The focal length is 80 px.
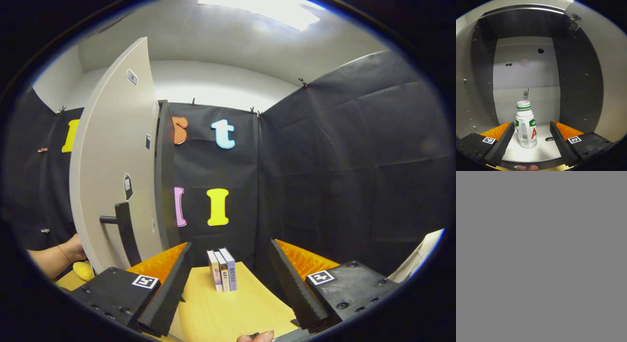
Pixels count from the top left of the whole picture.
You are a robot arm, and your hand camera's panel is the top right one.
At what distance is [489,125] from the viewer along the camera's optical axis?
0.225m

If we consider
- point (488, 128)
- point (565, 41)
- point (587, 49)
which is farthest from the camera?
point (565, 41)

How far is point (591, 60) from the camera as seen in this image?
0.564ft

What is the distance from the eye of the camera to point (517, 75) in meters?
0.362

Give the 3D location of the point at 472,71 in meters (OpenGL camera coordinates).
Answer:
(-0.215, 0.054, -0.162)

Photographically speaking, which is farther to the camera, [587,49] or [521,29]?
[521,29]

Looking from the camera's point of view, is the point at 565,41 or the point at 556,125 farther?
the point at 565,41

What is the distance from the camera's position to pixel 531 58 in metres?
0.385

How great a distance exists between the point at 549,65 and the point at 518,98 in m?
0.254

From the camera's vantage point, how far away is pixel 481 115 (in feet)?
0.628

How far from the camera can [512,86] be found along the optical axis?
13.89 inches

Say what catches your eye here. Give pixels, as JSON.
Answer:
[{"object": "pale shelf", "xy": [537, 148]}]

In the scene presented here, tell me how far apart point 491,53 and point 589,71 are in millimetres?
434

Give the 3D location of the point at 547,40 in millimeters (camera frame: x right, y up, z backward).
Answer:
(52, 332, -419)

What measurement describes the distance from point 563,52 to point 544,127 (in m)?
0.440

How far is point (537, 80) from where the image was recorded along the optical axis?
0.382 meters

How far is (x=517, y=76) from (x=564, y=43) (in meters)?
0.297

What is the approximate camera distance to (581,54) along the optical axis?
0.678ft
